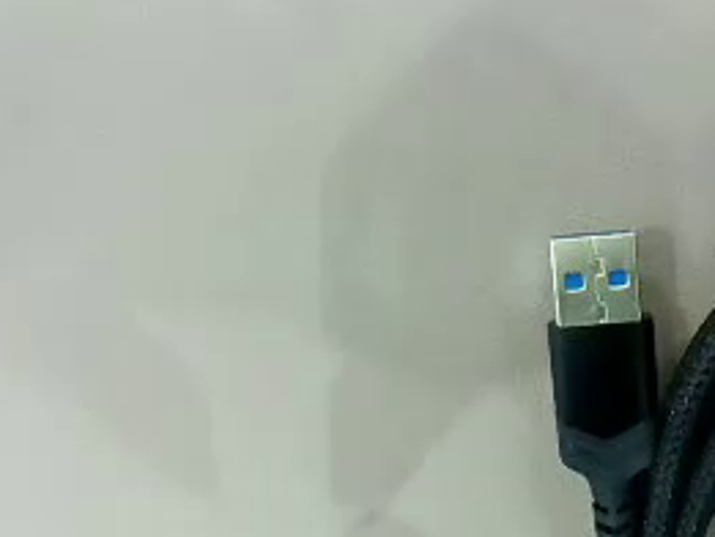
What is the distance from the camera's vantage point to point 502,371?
150mm

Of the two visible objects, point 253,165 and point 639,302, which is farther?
point 253,165

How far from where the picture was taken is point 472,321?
0.491 ft

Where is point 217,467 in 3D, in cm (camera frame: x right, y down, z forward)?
(-2.5, 3.4, 17.0)

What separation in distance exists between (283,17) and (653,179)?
60 mm

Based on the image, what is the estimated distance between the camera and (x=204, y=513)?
0.17m

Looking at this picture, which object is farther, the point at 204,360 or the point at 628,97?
the point at 204,360

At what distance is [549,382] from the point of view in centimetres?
14.8

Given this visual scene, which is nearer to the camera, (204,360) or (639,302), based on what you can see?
(639,302)

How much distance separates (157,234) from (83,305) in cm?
2.1

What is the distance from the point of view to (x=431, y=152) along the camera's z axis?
14.5cm

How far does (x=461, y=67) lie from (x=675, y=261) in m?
0.04

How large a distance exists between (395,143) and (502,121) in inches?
0.64

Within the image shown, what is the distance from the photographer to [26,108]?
16.3 centimetres

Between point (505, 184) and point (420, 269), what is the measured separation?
0.73 inches

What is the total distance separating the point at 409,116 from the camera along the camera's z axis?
5.70 inches

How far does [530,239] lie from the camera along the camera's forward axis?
14.4cm

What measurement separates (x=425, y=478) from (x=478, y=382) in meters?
0.02

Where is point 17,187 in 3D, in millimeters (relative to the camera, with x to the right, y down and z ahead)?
(-60, -15, 168)

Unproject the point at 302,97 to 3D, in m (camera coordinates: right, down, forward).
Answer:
(-0.009, -0.026, 0.149)

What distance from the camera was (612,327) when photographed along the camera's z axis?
5.10 inches
